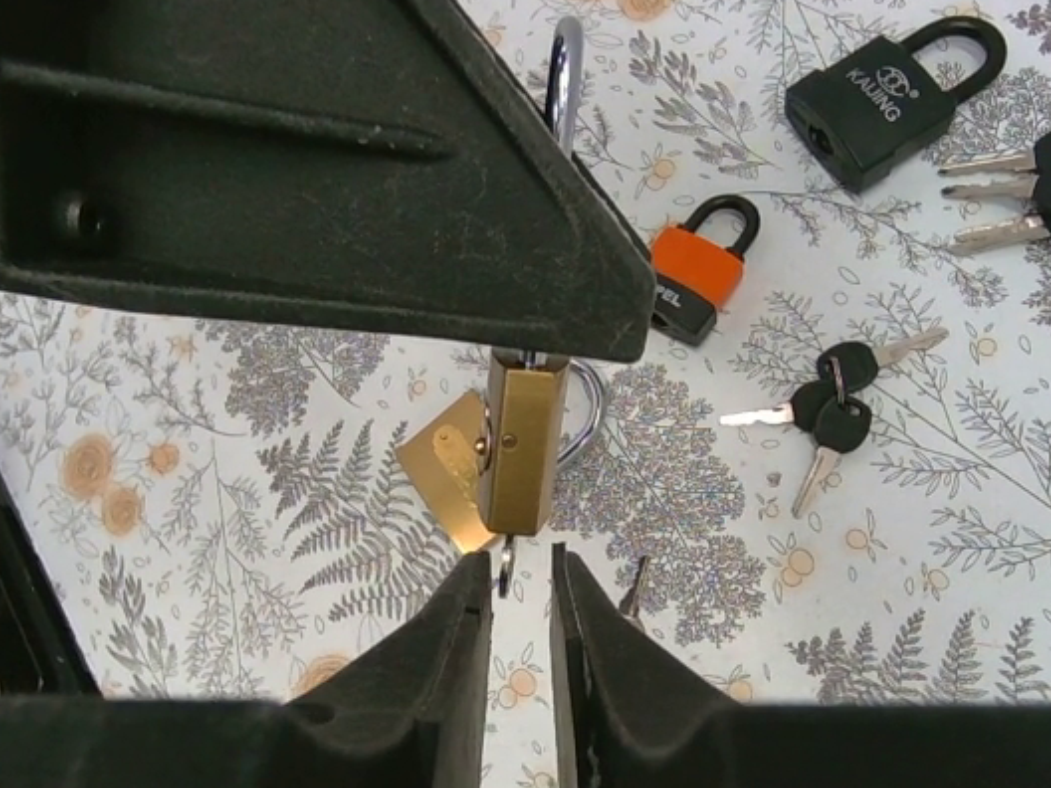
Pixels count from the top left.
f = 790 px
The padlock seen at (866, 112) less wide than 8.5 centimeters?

Yes.

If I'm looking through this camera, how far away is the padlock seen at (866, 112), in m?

0.333 meters.

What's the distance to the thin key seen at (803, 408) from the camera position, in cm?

33.3 centimeters.

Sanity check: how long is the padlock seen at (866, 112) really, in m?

0.091 meters.

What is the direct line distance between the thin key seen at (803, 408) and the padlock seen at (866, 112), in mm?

131 millimeters.

